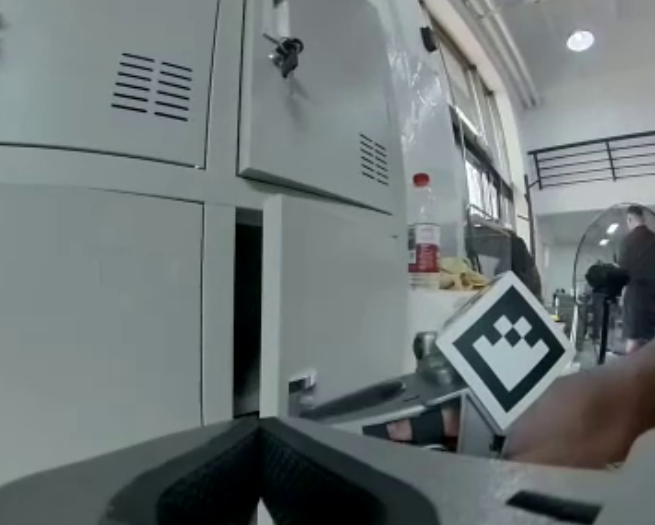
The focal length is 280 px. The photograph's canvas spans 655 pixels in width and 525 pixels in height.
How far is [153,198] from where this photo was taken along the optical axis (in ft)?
0.615

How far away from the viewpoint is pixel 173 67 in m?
0.202

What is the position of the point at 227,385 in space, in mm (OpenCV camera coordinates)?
(-87, 112, 223)

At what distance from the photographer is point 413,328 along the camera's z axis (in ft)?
1.495

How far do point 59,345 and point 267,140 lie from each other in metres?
0.251

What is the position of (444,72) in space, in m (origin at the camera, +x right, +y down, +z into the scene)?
(1.392, -2.105, 2.850)

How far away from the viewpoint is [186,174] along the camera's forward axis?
0.209m

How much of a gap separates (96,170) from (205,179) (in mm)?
90

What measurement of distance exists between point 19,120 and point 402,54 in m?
0.848

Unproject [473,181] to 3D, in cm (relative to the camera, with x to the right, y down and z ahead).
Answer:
(172.7, -94.1, 319.0)

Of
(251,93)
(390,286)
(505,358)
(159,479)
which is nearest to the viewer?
(159,479)

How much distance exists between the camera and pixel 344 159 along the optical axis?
1.124ft

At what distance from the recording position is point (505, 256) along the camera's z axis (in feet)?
5.889

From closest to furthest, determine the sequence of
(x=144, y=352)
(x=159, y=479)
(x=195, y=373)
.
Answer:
(x=159, y=479), (x=144, y=352), (x=195, y=373)

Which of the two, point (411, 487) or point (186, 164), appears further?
point (186, 164)

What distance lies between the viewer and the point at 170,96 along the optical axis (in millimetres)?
200

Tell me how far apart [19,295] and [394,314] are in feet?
1.379

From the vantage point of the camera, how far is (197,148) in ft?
0.712

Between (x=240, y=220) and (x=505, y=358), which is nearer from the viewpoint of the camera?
(x=505, y=358)

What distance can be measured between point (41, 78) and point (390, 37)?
80.3 centimetres

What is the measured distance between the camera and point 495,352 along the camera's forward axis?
0.152 metres

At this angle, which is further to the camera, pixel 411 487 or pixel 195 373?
pixel 195 373

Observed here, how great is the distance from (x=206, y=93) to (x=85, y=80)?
4.28 inches
